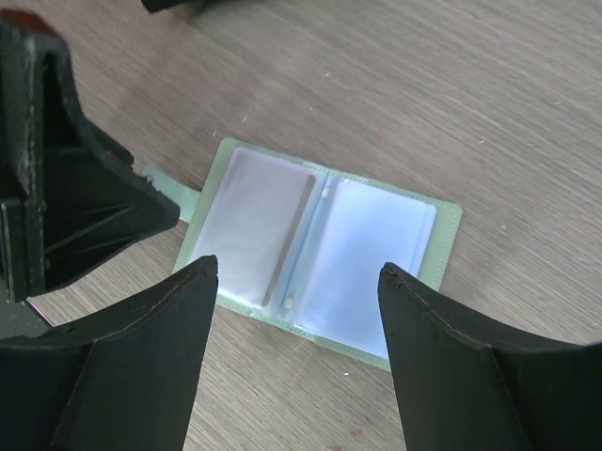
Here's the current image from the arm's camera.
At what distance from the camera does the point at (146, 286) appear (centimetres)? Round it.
About 24 centimetres.
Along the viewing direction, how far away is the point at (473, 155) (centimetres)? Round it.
Approximately 22 centimetres.
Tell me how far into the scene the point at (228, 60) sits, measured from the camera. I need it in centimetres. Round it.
Looks like 26 centimetres.
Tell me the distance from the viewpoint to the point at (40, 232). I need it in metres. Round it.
Looks like 0.13 metres.
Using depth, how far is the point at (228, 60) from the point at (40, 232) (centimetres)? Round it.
My estimate is 18 centimetres.
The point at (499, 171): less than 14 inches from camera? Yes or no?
yes
